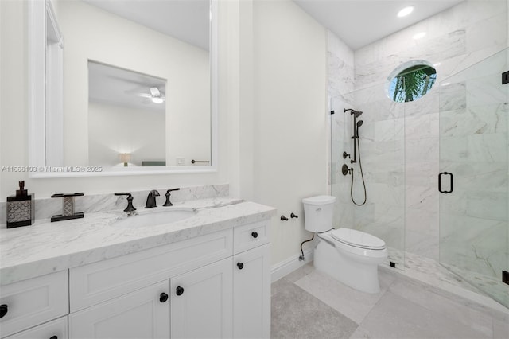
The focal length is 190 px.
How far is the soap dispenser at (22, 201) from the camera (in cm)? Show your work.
Edges: (20, 180), (20, 227)
Real span ≈ 20.8 cm
Span in the image = 227 − 180 = 47 px
Distance = focal length × real span ÷ span in the image = 190 × 20.8 ÷ 47 = 84.1 cm
